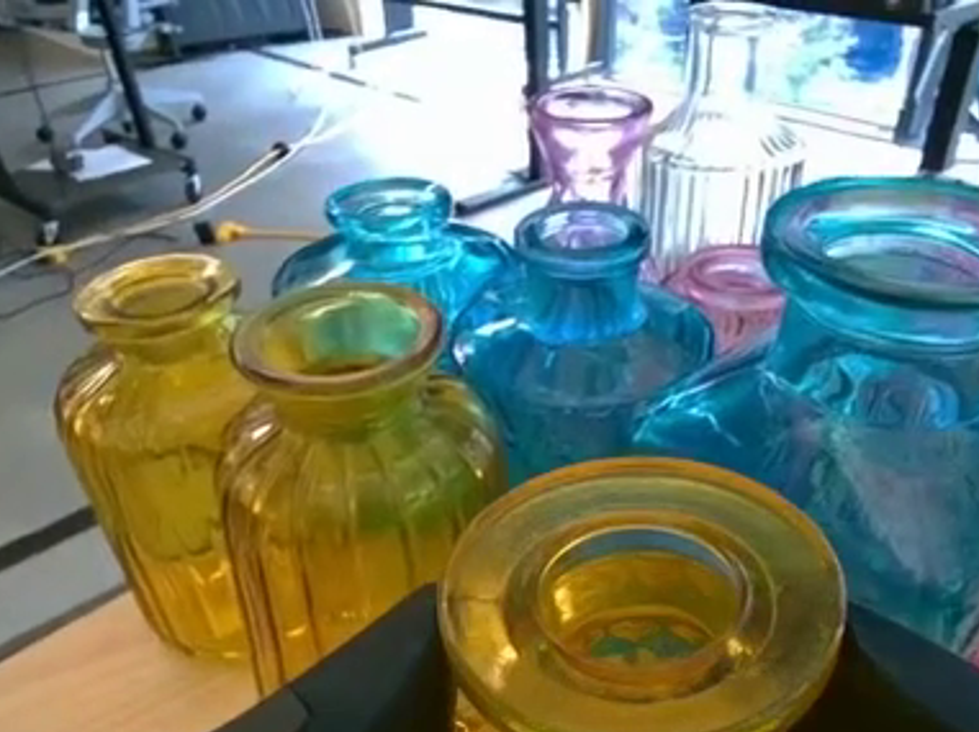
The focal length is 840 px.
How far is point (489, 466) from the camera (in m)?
0.156
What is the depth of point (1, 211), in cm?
261.9
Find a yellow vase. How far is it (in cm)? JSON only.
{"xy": [641, 617], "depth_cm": 9.9}
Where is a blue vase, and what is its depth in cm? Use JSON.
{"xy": [936, 461], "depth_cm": 12.8}
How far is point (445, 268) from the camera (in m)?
0.220
